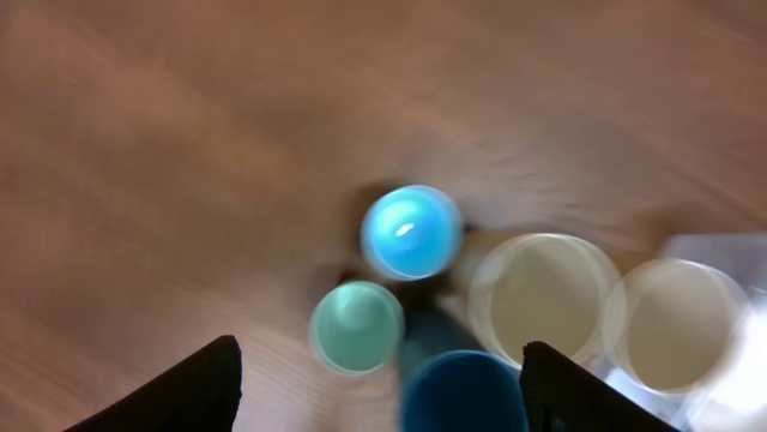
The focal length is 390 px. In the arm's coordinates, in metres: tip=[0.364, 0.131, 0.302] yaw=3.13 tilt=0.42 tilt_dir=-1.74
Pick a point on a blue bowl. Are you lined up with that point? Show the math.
Blue bowl: pixel (411, 226)
Where the gripper would land: (364, 244)
Offset right in the picture: about 0.043 m
Offset up in the picture: about 0.015 m
Picture right, in the arm's axes = (cos(yaw), sin(yaw)) = (cos(3.13), sin(3.13)) = (-1.000, 0.012)
Picture up, in the arm's axes = (-sin(yaw), cos(yaw)) = (-0.012, -1.000)
Move = offset right * picture right + offset up * picture up = 0.043 * (-1.000, 0.012) + 0.015 * (-0.012, -1.000) = (-0.043, -0.014) m
Goal = tip + move = (0.364, 0.131) + (-0.043, -0.014) = (0.321, 0.117) m
Length of the move = sqrt((-0.043)^2 + (-0.014)^2) = 0.045 m
Lined up (within 0.02 m)? 0.045 >= 0.02, so no
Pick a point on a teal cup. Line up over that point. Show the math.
Teal cup: pixel (357, 322)
Where the gripper would land: (364, 244)
Offset right in the picture: about -0.005 m
Offset up in the picture: about -0.070 m
Picture right, in the arm's axes = (cos(yaw), sin(yaw)) = (cos(3.13), sin(3.13)) = (-1.000, 0.012)
Picture up, in the arm's axes = (-sin(yaw), cos(yaw)) = (-0.012, -1.000)
Move = offset right * picture right + offset up * picture up = -0.005 * (-1.000, 0.012) + (-0.070) * (-0.012, -1.000) = (0.006, 0.070) m
Goal = tip + move = (0.364, 0.131) + (0.006, 0.070) = (0.370, 0.201) m
Length of the move = sqrt(0.006^2 + 0.070^2) = 0.070 m
Already lined up (within 0.02 m)? 0.070 >= 0.02, so no
